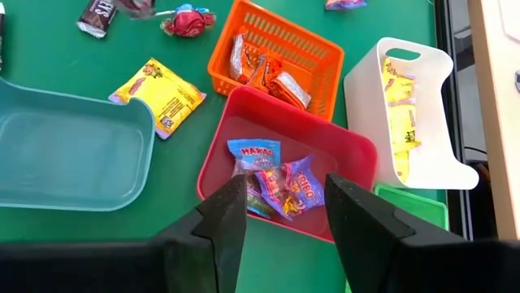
I need the approach-axis distance from the fingertips to the orange bin near x=316, y=49. Reply in plain English.

In the pointing direction, the distance still to close between the jaws and the orange bin near x=316, y=49 is 276 mm.

What is the projected distance from the fingertips to the yellow packet along the approach direction? Reply in plain English.

The gripper's remaining advance to be level with the yellow packet is 203 mm.

Which way, up or down in the wrist camera picture, should the jaws move so they point straight at the orange bin near x=316, y=49? Reply in plain English.

For the jaws to point directly at the orange bin near x=316, y=49, the camera frame direction is up.

In the wrist camera image, what side-to-side and up-down translation aligns the tool tip with the yellow packet? Reply in plain English.

Centering the claw on the yellow packet means moving it 124 mm left and 7 mm up.

Give me the fingertip distance to the white bin near x=444, y=166. Reply in plain English.

The gap from the gripper tips to the white bin near x=444, y=166 is around 354 mm.

Must the jaws be moved left so they line up with the orange bin near x=316, y=49?

no

Right or left: which way to slide the gripper toward the red bin near x=357, y=146? Reply in plain English.

Relative to the gripper, the red bin near x=357, y=146 is on the right.

